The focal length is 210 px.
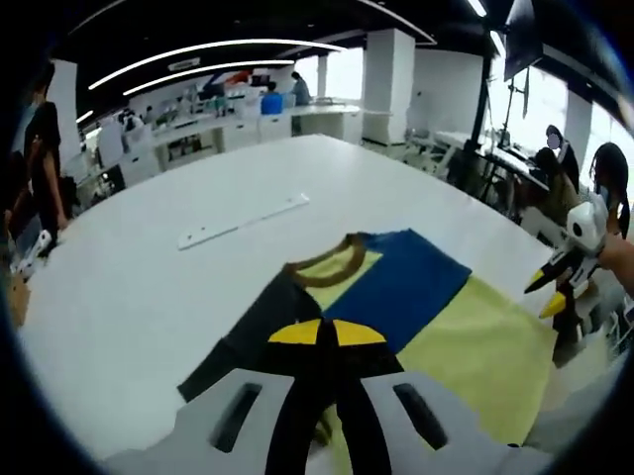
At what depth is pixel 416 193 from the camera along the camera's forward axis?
1.696ft

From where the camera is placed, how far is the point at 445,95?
310.8 centimetres

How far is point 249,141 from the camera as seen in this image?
200.4 centimetres

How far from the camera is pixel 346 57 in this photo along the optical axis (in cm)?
392.2

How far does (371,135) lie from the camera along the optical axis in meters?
3.778

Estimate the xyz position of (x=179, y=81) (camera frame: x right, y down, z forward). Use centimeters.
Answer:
(-398.7, -415.7, 350.3)

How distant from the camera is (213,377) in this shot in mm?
165

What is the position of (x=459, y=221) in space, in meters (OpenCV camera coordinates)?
(0.314, -0.029, 0.422)

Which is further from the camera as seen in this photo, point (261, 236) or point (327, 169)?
point (327, 169)

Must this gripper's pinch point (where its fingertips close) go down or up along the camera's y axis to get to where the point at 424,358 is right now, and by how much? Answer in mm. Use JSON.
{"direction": "down", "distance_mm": 94}

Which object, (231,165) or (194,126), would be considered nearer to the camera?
(231,165)

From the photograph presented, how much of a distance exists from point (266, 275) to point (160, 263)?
0.215 m

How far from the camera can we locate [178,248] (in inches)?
12.91

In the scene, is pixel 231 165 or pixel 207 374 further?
pixel 231 165

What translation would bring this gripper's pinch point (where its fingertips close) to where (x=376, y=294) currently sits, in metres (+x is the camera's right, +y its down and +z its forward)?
(0.071, 0.030, 0.141)

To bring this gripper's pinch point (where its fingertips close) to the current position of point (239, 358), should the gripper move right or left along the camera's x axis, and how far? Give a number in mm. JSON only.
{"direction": "left", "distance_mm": 94}

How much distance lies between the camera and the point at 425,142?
2.643 m

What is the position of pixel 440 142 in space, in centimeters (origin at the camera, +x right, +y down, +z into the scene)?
(128.7, -102.8, 193.9)

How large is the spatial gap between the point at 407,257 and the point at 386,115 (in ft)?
12.542

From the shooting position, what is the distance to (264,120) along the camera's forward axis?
6.515 ft

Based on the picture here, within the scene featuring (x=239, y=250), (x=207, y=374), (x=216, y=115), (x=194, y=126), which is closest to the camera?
(x=207, y=374)

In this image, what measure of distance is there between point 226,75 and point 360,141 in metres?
4.643

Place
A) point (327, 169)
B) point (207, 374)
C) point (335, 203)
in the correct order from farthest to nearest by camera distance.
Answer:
point (327, 169), point (335, 203), point (207, 374)

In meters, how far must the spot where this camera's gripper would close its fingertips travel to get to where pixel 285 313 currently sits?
0.136

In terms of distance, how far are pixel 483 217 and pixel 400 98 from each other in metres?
3.914

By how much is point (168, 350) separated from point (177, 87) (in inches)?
259.10

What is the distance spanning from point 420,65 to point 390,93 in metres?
1.403
